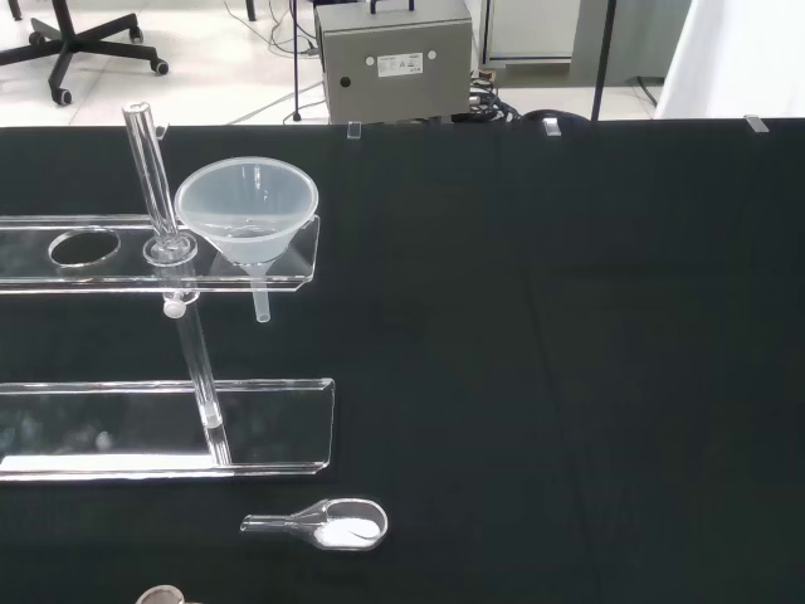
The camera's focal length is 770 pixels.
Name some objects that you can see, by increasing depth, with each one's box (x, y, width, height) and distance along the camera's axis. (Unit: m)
1. clear glass tube: [123, 102, 56, 142], 0.475 m
2. translucent plastic funnel: [176, 157, 142, 165], 0.536 m
3. clear glass scoop: [240, 498, 147, 53], 0.562 m
4. clear glass tube: [176, 303, 54, 161], 0.567 m
5. gray metal box: [316, 0, 157, 123], 1.705 m
6. black office chair base: [0, 0, 170, 106], 2.361 m

